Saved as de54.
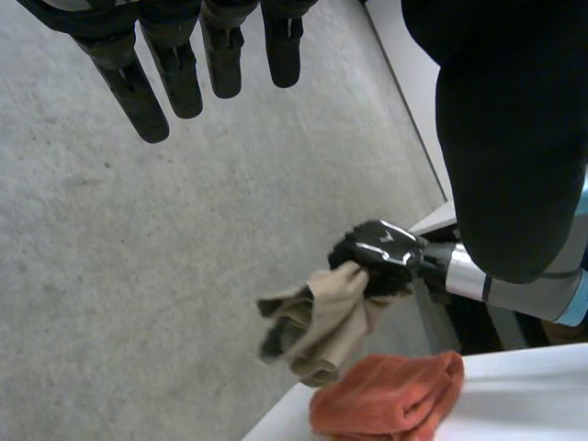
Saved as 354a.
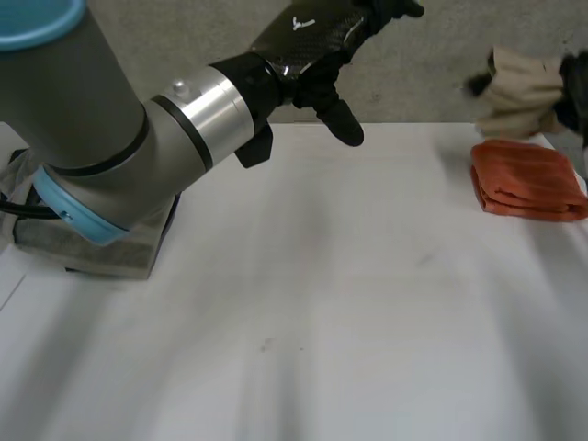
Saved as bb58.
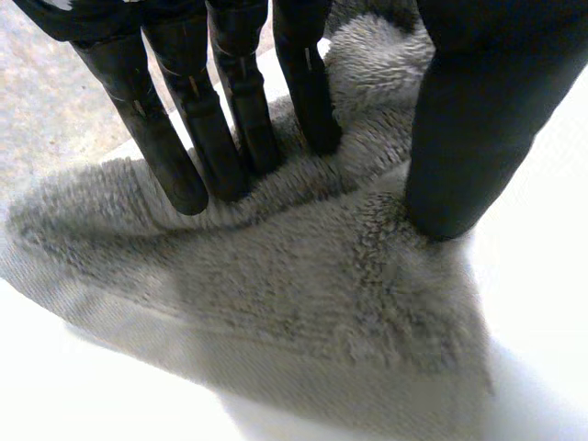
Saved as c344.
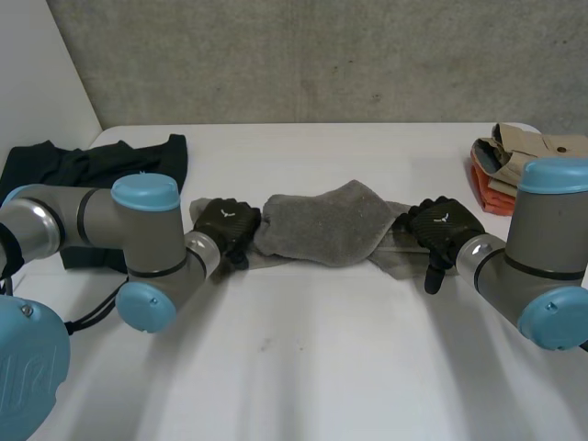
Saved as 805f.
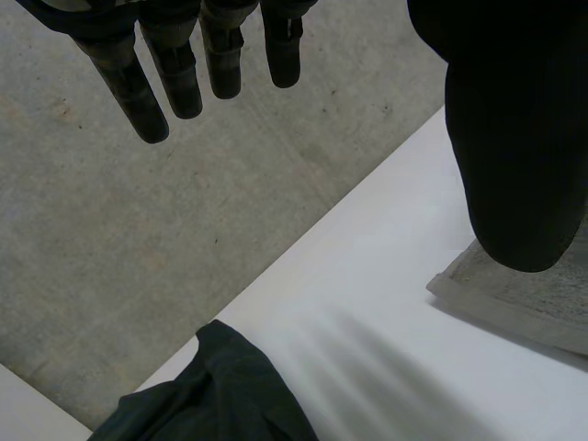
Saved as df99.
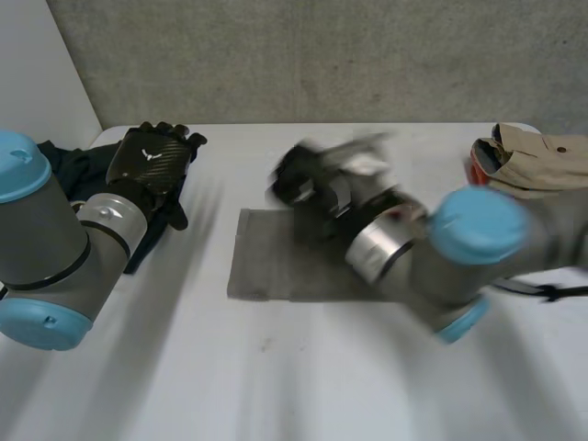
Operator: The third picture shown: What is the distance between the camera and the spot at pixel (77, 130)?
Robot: approximately 49.3 centimetres
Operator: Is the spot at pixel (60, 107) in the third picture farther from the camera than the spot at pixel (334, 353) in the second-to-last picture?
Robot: yes
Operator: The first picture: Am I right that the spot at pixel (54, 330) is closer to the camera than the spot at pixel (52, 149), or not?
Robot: yes
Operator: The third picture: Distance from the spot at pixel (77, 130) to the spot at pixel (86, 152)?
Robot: approximately 3.0 centimetres
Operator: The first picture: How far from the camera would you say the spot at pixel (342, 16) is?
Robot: approximately 211.1 centimetres
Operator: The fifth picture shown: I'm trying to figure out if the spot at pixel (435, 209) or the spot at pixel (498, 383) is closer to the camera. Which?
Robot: the spot at pixel (498, 383)
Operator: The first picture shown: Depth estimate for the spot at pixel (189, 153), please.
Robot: approximately 85.5 centimetres
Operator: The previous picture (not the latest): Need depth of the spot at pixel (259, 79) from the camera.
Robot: approximately 63.2 centimetres
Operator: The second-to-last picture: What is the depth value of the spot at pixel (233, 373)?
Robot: approximately 35.4 centimetres
